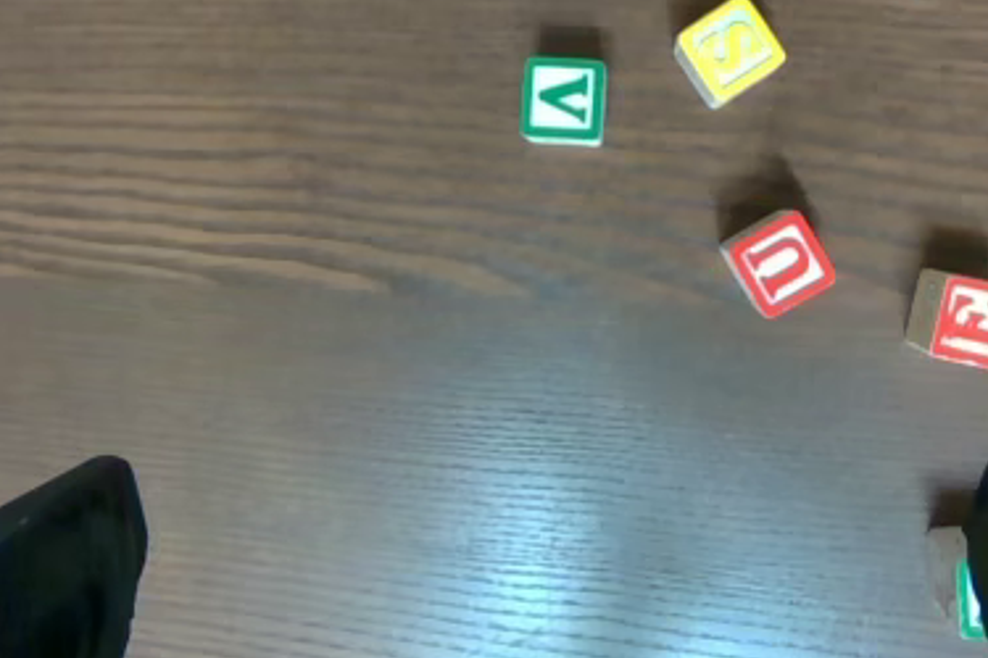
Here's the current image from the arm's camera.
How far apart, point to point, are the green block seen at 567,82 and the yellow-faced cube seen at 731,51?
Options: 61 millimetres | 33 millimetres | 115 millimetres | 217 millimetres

61 millimetres

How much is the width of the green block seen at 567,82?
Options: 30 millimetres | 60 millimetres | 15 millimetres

30 millimetres

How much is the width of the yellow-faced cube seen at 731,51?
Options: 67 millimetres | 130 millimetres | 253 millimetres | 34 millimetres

34 millimetres

